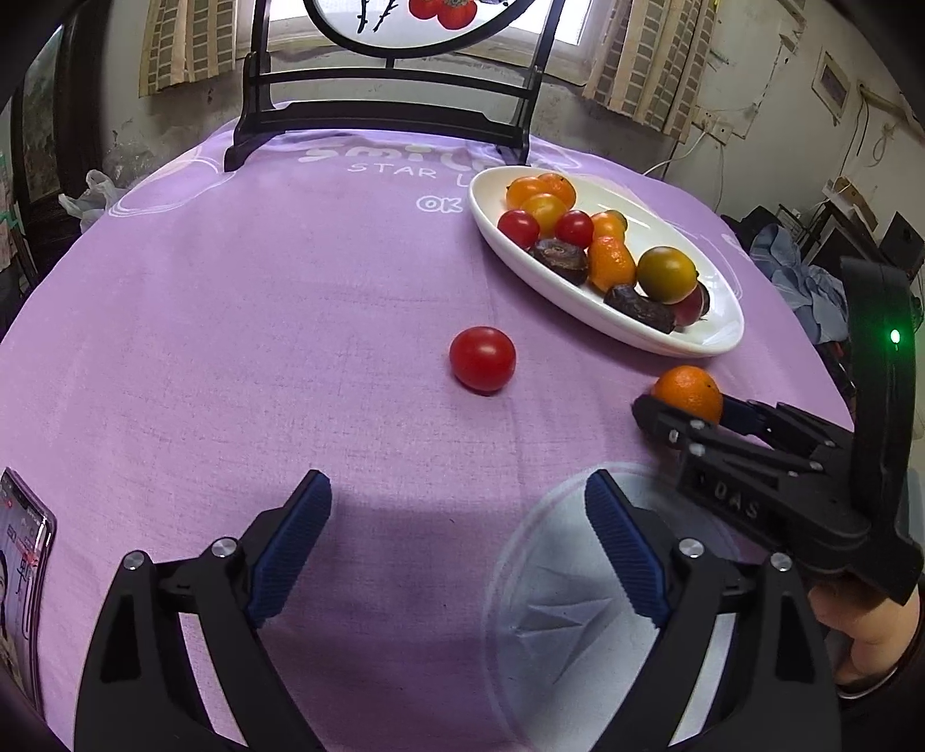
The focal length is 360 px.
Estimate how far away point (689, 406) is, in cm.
15.7
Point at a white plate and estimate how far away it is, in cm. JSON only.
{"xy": [717, 332], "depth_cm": 22.7}
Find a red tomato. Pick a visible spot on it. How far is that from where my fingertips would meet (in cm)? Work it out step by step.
Where the fingertips would meet: pixel (456, 473), depth ≈ 13.1 cm
Red tomato: pixel (483, 356), depth ≈ 15.7 cm
Ahead = object depth - fingertip depth = 15.7 - 13.1 = 2.6 cm
Right of the fingertips ≈ 1.2 cm
Down from the fingertips ≈ -4.6 cm
Total distance = √(ahead² + right² + down²) = √(2.6² + 1.2² + (-4.6)²) = 5.4 cm
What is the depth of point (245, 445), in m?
0.131
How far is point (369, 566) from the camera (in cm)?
11.5
